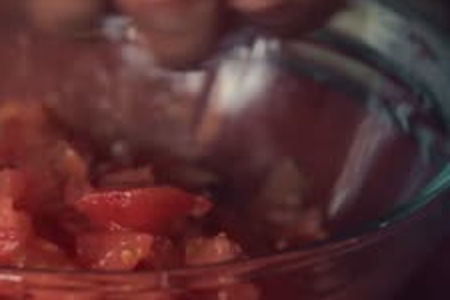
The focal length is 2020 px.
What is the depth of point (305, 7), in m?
0.485
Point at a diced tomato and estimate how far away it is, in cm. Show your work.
Pixel: (143, 209)
Edges: (77, 209), (211, 207)
Span in the image = sqrt((211 - 77)^2 + (209 - 207)^2) = 134 px
Physical span ≈ 3.0 cm
Distance from the camera = focal length * physical span / span in the image = 2020 * 3.0 / 134 = 45.2 cm
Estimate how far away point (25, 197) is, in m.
0.459
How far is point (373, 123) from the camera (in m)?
0.520
